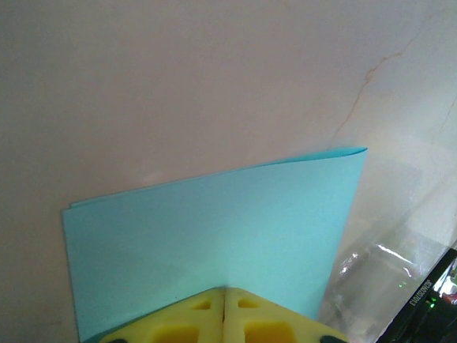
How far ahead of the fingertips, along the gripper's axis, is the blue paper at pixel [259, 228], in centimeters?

1

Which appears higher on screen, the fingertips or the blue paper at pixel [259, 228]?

the blue paper at pixel [259, 228]

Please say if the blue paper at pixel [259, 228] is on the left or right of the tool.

right

